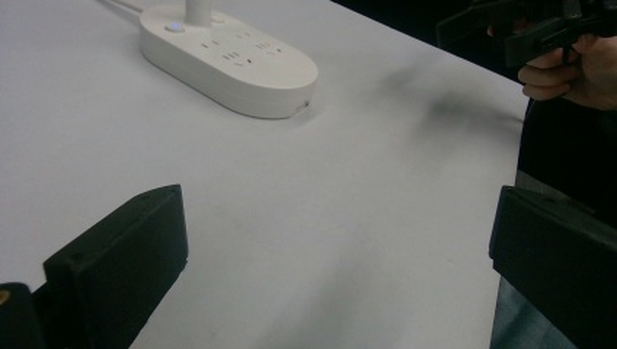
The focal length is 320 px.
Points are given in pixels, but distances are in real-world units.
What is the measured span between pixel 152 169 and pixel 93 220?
46 mm

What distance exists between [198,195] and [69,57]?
186 millimetres

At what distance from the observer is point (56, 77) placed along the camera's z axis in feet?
0.78

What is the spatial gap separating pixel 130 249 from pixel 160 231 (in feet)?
0.03

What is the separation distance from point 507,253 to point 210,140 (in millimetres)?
200

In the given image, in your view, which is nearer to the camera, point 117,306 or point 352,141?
point 117,306

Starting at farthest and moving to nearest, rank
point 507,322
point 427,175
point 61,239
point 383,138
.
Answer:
1. point 383,138
2. point 427,175
3. point 507,322
4. point 61,239

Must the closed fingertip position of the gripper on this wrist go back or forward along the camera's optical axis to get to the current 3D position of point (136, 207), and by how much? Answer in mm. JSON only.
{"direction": "back", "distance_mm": 40}

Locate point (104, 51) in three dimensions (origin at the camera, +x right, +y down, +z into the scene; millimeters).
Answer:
(-183, -110, 280)

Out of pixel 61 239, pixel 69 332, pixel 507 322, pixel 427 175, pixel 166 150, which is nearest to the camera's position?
pixel 69 332

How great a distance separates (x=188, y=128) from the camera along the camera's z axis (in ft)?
0.77

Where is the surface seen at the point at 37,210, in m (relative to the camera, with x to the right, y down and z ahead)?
(-0.139, 0.018, 0.161)

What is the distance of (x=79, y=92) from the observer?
0.23 metres

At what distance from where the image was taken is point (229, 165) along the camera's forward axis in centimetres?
21.7

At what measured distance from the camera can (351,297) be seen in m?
0.17

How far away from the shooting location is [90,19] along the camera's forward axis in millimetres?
316

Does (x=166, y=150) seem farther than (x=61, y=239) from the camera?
Yes

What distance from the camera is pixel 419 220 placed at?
22.4 centimetres

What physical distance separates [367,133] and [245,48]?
0.13 m

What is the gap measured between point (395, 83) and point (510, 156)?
0.498 ft

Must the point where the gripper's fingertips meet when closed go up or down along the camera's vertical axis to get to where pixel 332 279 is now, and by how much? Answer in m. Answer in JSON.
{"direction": "down", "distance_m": 0.050}

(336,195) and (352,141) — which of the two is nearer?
(336,195)

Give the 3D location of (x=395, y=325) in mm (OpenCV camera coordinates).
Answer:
(45, 78, 163)

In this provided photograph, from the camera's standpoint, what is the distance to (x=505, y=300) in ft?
0.63

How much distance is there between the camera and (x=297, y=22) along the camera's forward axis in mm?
458

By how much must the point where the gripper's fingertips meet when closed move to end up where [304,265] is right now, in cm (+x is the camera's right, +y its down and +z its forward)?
(-1.2, 4.3, 6.3)

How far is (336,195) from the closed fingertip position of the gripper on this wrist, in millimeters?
110
